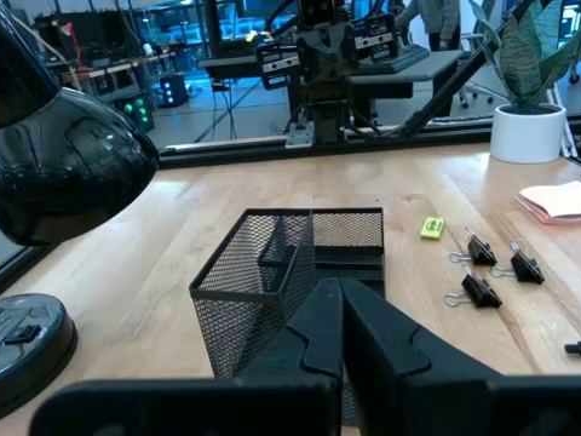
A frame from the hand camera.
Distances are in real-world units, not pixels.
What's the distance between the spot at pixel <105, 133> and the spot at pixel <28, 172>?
5.5cm

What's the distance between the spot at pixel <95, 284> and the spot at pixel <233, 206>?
21.1cm

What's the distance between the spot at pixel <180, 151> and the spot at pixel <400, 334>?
77.3cm

